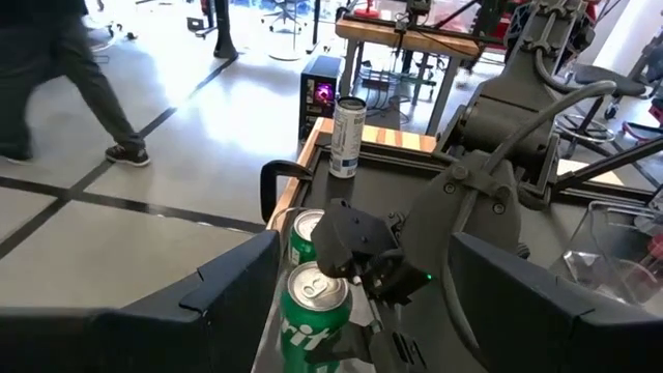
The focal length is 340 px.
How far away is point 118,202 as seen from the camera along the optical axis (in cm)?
170.5

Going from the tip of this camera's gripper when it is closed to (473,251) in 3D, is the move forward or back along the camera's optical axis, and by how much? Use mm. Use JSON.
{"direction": "back", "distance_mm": 20}

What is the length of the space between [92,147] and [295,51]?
2330 millimetres

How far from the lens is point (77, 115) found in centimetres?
229.5

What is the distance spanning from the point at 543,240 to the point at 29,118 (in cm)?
293.3

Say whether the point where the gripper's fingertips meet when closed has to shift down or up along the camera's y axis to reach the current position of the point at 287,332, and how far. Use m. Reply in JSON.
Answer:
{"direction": "down", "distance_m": 0.105}

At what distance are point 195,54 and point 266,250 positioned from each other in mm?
3872

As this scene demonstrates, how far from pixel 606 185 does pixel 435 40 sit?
1260mm

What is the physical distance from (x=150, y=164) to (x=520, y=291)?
2219 millimetres

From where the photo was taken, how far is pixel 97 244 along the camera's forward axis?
1492 mm

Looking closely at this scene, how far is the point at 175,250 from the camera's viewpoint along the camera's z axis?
1.516 m

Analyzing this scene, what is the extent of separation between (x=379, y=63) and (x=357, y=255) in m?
3.213

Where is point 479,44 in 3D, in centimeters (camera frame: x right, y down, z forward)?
(76.6, -77.3, 177.2)

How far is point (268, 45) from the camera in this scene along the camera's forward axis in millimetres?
3795

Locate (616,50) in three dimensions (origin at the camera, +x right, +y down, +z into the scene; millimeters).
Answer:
(2880, -1422, 3395)

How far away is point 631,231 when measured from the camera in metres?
0.646

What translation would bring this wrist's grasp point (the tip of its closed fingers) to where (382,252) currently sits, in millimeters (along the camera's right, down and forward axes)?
(24, 26, 131)

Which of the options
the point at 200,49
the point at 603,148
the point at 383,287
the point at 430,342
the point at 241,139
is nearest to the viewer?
the point at 383,287

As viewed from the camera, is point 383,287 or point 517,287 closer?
point 517,287

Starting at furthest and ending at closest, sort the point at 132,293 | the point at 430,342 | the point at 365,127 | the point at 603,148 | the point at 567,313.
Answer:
the point at 603,148, the point at 132,293, the point at 365,127, the point at 430,342, the point at 567,313

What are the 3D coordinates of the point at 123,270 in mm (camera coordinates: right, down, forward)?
(-888, 343, 1400)

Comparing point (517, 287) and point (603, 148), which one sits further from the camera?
point (603, 148)

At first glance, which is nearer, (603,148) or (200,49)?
(603,148)

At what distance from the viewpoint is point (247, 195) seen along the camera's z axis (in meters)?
1.857

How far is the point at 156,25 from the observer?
3983mm

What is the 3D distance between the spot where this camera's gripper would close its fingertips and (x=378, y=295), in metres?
0.172

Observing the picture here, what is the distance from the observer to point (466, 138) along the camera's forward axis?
0.254 metres
